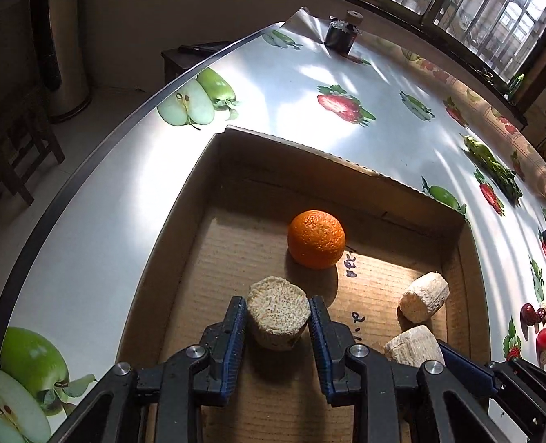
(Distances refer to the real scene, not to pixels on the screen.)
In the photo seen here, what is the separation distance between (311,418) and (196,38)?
146.8cm

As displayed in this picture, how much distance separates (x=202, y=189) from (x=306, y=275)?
0.259 ft

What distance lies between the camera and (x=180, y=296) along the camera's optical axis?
0.407ft

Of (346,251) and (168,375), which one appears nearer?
(168,375)

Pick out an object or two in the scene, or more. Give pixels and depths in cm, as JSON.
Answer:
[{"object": "dark jar", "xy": [342, 32], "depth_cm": 37.1}, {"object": "orange", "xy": [316, 239], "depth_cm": 13.0}, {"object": "cardboard box", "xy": [181, 203], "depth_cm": 11.8}]

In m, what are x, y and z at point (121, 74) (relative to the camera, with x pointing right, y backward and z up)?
(-0.992, -1.224, 0.988)

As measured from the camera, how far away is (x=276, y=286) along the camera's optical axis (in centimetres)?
11.7

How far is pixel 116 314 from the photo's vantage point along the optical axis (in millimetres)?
109

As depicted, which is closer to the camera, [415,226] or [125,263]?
[125,263]

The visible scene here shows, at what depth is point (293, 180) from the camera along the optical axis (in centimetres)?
16.6

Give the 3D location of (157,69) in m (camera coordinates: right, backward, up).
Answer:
(-0.698, -1.197, 0.929)

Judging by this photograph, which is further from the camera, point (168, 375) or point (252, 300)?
point (252, 300)

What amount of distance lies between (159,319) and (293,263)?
8.2 cm

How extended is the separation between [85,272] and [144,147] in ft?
0.29

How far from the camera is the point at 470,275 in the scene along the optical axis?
14.6 cm

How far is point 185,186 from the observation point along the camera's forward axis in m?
0.12

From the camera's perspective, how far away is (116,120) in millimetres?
1206

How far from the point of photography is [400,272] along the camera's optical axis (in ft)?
0.53
